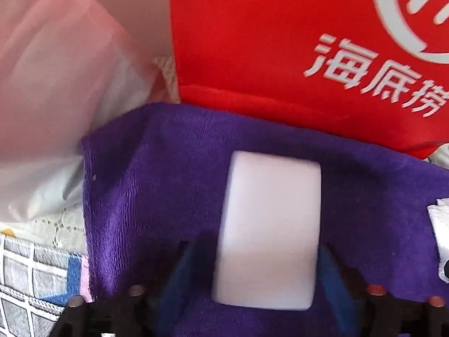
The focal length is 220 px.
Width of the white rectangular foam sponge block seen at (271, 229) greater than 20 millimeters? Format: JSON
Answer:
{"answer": true}
